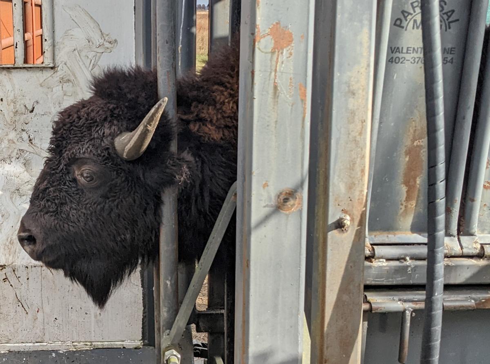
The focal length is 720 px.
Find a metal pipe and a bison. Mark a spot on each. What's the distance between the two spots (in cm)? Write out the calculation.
Metal pipe: pixel (203, 267), depth ≈ 171.3 cm
Bison: pixel (133, 173), depth ≈ 193.2 cm
Gap in the image plane ≈ 30.3 cm
Depth gap = 193.2 − 171.3 = 21.9 cm
Straight-line distance = √(gap in the image plane² + depth gap²) = √(30.3² + 21.9²) = 37.4 cm
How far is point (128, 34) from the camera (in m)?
2.729
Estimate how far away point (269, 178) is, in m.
1.447
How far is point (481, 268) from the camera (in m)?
1.708
